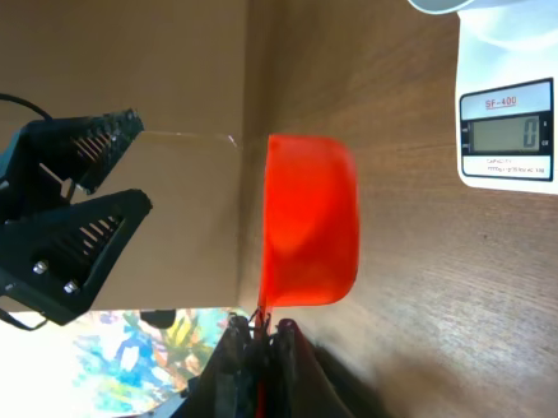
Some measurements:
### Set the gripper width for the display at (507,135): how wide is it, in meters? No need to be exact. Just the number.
0.02

